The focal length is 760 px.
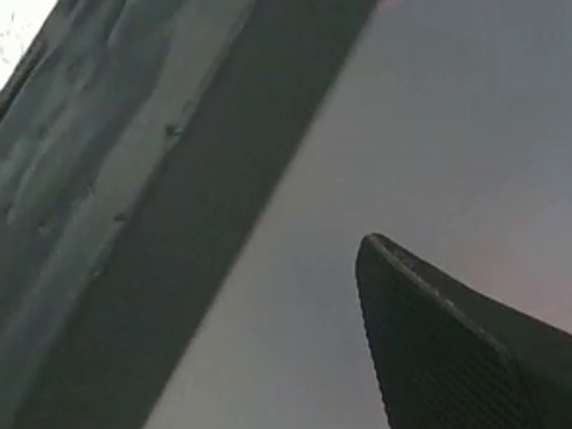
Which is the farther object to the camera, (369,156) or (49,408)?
(369,156)

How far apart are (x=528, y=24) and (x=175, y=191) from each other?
216 millimetres

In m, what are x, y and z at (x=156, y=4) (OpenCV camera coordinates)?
(-0.046, -0.075, 0.264)

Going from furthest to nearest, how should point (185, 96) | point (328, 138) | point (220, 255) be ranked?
point (328, 138), point (220, 255), point (185, 96)

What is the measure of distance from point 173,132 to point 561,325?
30.8 centimetres

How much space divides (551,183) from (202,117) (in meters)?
0.24

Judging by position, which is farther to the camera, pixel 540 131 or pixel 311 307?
pixel 540 131

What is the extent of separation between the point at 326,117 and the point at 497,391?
0.810ft

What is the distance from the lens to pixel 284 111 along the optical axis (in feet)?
1.03

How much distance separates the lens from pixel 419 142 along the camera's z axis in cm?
37.0

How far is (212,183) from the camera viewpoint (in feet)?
0.98

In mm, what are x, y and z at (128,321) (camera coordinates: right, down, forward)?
(-61, 41, 291)

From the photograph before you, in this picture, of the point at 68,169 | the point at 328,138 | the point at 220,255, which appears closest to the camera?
the point at 68,169

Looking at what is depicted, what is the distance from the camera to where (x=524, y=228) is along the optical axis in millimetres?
442

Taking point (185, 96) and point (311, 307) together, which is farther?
point (311, 307)

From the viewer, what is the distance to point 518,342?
96mm

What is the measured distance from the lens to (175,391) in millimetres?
314

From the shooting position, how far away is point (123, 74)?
0.863ft

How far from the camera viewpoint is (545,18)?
40.7 centimetres

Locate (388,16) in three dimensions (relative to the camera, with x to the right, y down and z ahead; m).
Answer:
(0.044, -0.087, 0.338)

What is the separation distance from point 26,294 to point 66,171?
0.149ft

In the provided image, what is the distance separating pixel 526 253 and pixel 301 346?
162mm

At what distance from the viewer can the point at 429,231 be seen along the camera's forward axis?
0.39 meters
